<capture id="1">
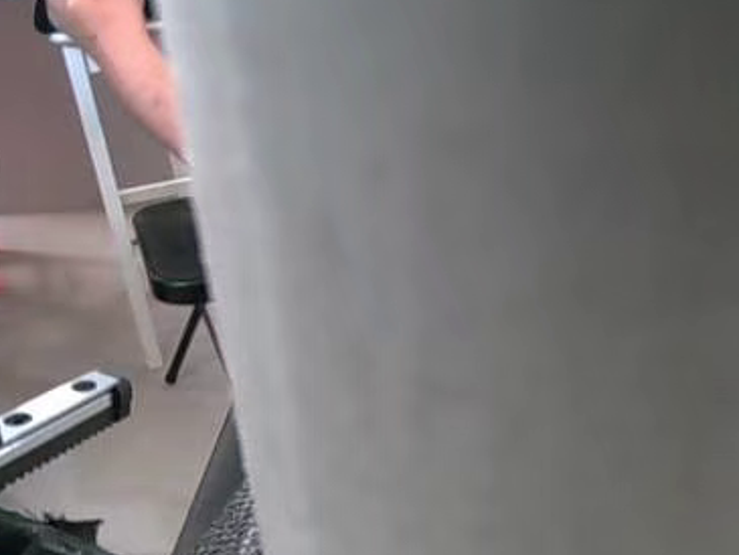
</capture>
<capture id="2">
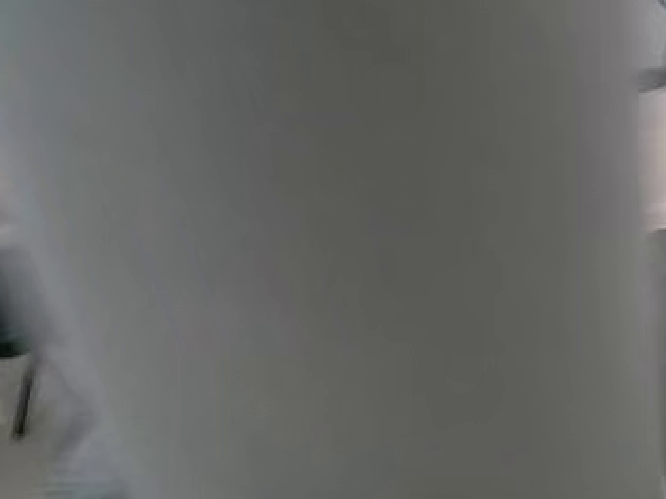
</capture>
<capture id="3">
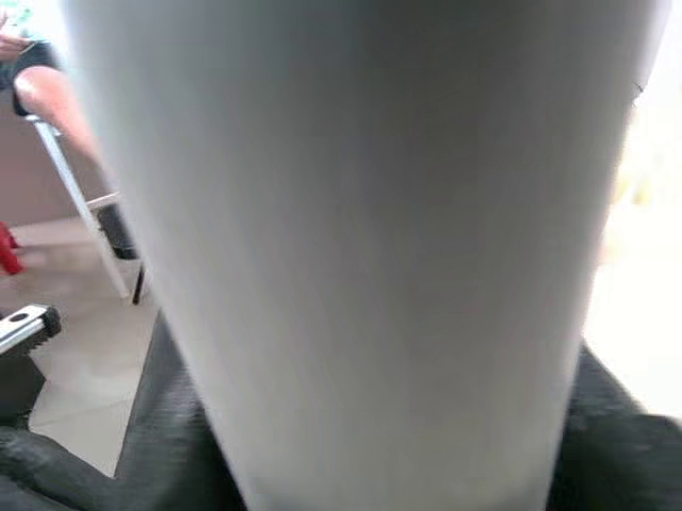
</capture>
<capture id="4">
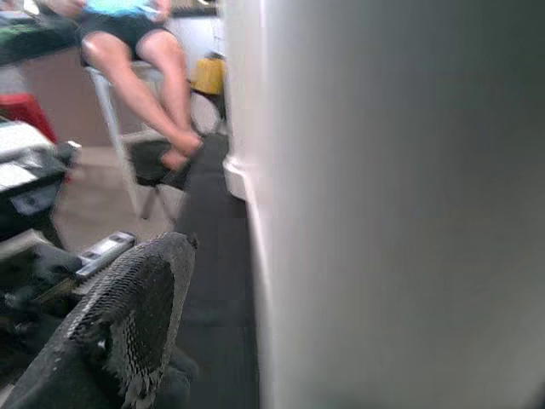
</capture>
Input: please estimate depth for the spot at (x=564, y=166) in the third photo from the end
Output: Somewhere near 5cm.
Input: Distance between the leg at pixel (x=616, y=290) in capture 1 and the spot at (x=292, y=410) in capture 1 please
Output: approx 2cm
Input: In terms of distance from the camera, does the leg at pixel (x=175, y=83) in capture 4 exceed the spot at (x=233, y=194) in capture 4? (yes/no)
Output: yes
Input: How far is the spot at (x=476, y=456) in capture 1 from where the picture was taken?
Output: The spot at (x=476, y=456) in capture 1 sits about 5cm away.
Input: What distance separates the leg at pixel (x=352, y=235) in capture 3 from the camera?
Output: Maybe 5cm.
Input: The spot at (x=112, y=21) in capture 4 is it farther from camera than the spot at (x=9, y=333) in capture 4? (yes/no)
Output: yes
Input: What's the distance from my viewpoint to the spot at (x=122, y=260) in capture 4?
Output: The camera is 8cm from the spot at (x=122, y=260) in capture 4.
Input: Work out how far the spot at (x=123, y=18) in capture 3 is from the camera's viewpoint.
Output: Approximately 4cm.
